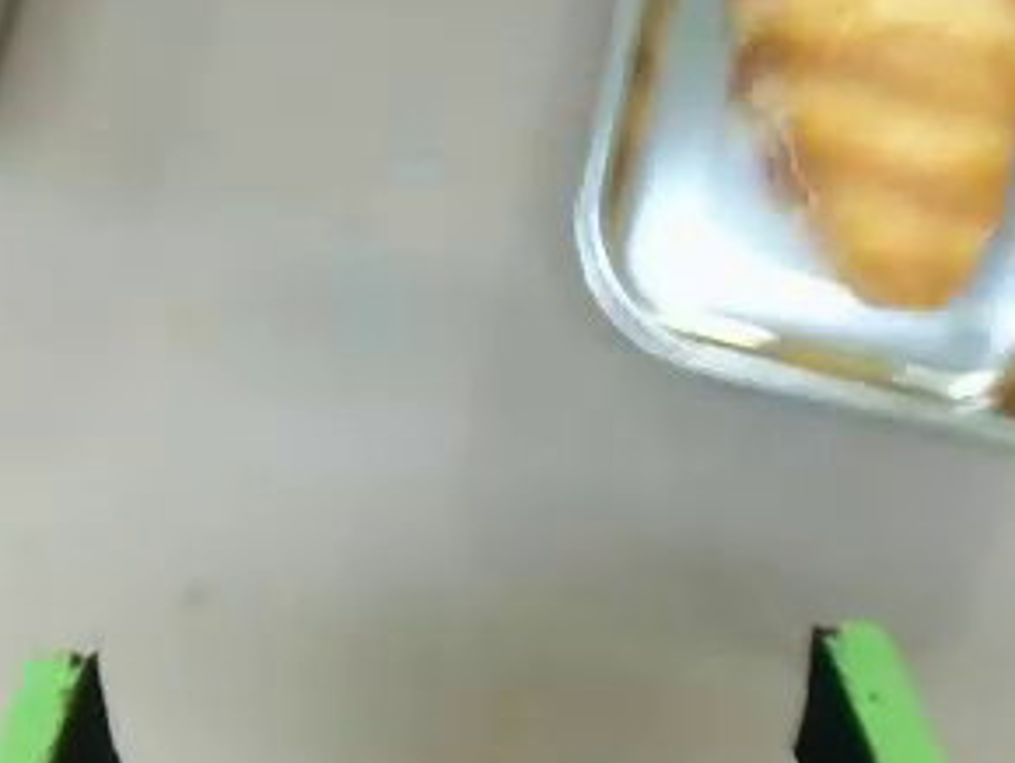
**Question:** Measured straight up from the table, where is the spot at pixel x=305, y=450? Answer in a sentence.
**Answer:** It's 0.0 cm up.

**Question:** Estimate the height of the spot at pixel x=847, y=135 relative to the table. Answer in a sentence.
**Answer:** Its height is 3.5 cm.

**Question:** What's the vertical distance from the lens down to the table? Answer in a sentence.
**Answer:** It's 29.3 cm up.

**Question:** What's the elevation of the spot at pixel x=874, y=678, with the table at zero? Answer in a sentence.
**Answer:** Its height is 16.9 cm.

